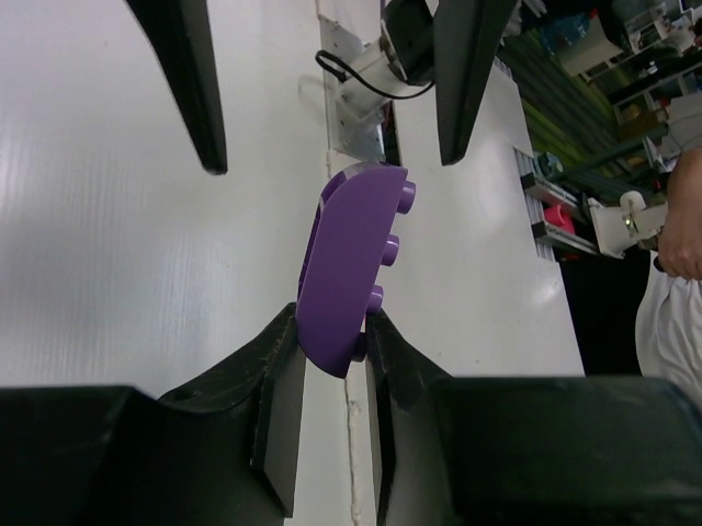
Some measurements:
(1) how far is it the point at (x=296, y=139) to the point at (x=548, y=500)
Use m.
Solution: Estimated: 0.472 metres.
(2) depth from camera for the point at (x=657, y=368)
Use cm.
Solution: 91.7 centimetres, roughly.
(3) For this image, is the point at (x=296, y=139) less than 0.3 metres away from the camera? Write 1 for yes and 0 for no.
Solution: 0
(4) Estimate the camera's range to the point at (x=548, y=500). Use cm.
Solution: Close to 2.9 centimetres.
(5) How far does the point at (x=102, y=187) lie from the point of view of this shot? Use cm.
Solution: Close to 31.6 centimetres.
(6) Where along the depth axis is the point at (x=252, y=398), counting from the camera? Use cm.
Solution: 7.4 centimetres, roughly.
